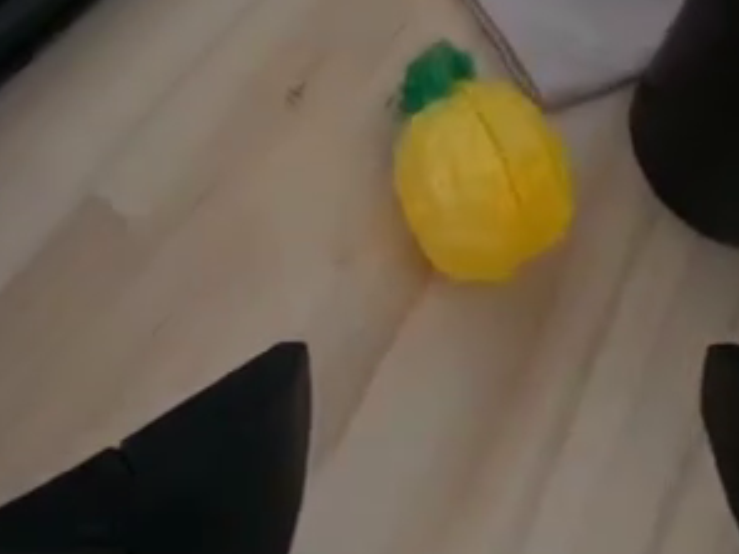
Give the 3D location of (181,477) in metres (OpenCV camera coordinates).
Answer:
(-0.016, 0.017, 0.071)

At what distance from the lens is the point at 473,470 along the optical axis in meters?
0.219

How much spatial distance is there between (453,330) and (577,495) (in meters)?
0.057

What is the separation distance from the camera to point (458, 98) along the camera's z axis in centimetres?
22.1

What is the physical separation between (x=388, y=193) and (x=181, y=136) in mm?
62

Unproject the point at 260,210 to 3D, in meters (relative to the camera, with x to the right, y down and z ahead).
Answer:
(-0.030, -0.019, 0.233)

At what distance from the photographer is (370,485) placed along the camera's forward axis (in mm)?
211

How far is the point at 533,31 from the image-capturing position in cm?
27.9

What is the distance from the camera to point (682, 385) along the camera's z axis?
0.800 feet

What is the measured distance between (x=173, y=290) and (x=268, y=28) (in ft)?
0.307

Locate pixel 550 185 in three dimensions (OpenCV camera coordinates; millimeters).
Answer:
(48, -24, 211)

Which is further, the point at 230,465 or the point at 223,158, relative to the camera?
the point at 223,158

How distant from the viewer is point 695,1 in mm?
230

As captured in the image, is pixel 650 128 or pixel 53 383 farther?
pixel 650 128

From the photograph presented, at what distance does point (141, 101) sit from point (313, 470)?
0.381 feet

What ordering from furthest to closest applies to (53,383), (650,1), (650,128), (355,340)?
(650,1) → (650,128) → (355,340) → (53,383)

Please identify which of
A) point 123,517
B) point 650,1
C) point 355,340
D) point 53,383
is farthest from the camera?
point 650,1

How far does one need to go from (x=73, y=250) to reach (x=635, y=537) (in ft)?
0.559

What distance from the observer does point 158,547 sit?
64 mm

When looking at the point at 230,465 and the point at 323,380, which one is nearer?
the point at 230,465

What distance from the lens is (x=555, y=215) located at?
0.216 meters

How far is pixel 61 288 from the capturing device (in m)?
0.212
